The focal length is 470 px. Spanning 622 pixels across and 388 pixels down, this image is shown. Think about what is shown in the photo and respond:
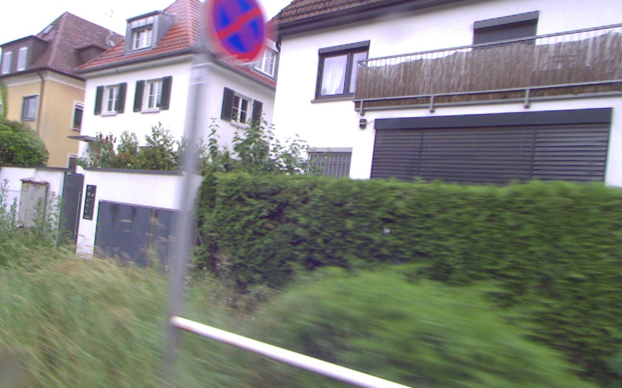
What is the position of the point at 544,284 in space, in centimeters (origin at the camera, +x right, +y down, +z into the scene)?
(225, 86, 474)

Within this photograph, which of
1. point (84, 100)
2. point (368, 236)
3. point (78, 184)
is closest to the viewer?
point (368, 236)

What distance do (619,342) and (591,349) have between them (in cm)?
24

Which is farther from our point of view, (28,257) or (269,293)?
(269,293)

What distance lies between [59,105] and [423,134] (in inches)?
934

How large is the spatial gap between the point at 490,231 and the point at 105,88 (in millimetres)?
21144

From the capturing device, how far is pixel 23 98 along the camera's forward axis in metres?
27.6

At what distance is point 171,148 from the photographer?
61.0 ft

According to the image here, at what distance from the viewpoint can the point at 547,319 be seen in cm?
465

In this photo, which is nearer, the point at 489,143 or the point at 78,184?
the point at 489,143

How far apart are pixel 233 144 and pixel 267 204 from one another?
1.90 meters

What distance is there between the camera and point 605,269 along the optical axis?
4459mm

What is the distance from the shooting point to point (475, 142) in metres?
9.70

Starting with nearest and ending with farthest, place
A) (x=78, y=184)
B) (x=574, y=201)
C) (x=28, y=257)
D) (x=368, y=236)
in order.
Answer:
(x=28, y=257) < (x=574, y=201) < (x=368, y=236) < (x=78, y=184)

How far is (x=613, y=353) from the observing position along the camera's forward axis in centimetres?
442

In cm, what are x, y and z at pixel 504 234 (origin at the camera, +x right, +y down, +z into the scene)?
(193, 40, 489)

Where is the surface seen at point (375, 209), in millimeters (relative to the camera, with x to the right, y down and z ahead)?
(758, 183, 5734)

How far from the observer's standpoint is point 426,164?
10.2 metres

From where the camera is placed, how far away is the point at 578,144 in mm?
8646

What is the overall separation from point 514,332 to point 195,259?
5006mm

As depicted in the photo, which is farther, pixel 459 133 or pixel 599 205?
pixel 459 133

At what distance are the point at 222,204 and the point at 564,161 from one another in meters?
6.04

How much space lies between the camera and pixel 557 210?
15.5 ft
